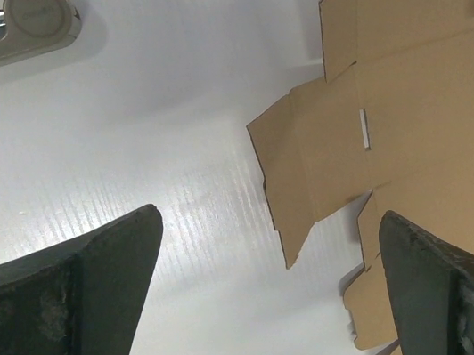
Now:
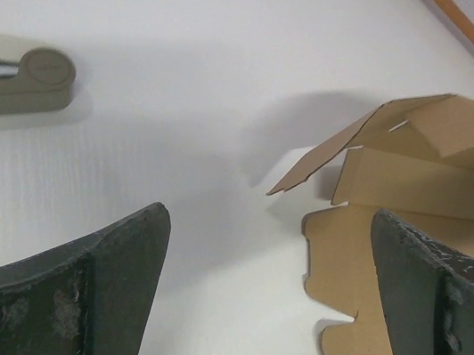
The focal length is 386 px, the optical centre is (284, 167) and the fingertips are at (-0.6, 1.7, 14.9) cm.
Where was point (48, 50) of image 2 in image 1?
out of view
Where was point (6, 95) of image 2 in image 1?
[5, 58]
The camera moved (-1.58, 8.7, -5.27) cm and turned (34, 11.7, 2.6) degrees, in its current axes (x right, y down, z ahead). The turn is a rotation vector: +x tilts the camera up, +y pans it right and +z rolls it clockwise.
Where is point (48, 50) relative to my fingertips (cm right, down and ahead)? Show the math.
Same point in image 1: out of view, so can't triangulate
Estimated depth ≈ 20.4 cm
Right of the camera ≈ -12.7 cm
Down from the camera ≈ -6.3 cm
From the fingertips = (right, down, depth) − fingertips = (-12.7, -6.3, 20.4) − (-0.6, 1.7, 14.9) = (-12.1, -8.0, 5.5) cm
Is that point where the fingertips would close? no
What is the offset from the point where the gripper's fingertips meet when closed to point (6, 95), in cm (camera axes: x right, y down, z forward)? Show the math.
Same point in image 1: (5, 58)
Lens distortion: small
With the camera's turn undone = (5, 58) rotated by (-34, -11.7, -2.6) degrees = (-148, 315)
Disparity in y = 315 − 95 = 220 px
Pixels from centre = 315 − 167 = 148 px
Depth = (focal length × move down − pixels from centre × move ahead) / disparity = (386 × 8.7 − 148 × (-5.27)) / 220 = (3358.2 − (-779.96)) / 220 = 4138.16 / 220 = 18.8 cm
Right of the camera ≈ -13.8 cm
Down from the camera ≈ -3.6 cm
From the fingertips = (right, down, depth) − fingertips = (-13.8, -3.6, 18.8) − (-0.6, 1.7, 14.9) = (-13.2, -5.3, 3.9) cm
Is that point where the fingertips would close? no
